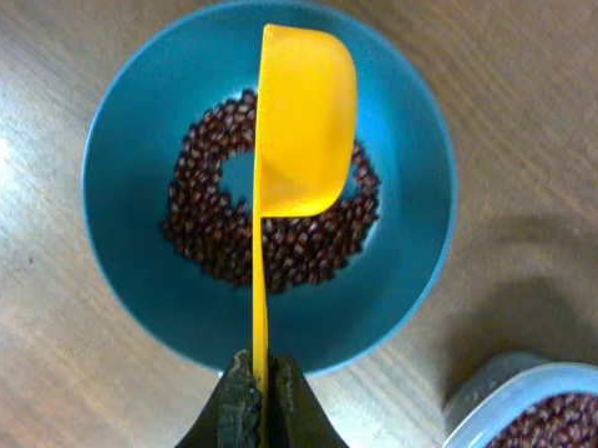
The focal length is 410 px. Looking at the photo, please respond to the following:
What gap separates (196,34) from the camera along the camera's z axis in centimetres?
17.8

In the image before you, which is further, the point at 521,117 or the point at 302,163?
the point at 521,117

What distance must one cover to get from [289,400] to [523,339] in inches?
10.31

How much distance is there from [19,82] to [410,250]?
0.989 ft

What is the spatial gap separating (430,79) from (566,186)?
0.108 m

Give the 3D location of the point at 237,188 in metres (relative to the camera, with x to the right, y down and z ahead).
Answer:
(-0.037, -0.021, 0.242)

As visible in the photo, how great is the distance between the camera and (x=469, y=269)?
27.5cm

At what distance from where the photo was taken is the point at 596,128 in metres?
0.259

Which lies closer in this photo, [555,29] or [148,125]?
[148,125]

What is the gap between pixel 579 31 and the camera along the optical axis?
25.3 cm

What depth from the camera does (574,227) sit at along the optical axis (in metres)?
0.267

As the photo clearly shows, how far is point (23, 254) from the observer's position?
0.993 feet

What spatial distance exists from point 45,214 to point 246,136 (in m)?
0.181

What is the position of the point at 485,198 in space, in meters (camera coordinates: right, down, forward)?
(0.119, -0.016, 0.269)

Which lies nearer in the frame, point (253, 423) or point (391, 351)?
point (253, 423)

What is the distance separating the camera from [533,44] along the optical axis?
0.839 feet

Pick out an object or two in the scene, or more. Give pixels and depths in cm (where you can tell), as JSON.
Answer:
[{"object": "bowl", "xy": [123, 187], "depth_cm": 20.9}, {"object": "beans", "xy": [201, 198], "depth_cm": 23.9}, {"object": "yellow scoop", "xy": [303, 118], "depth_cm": 12.2}, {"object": "clear tub", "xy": [572, 405]}]

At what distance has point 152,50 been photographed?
0.175 metres
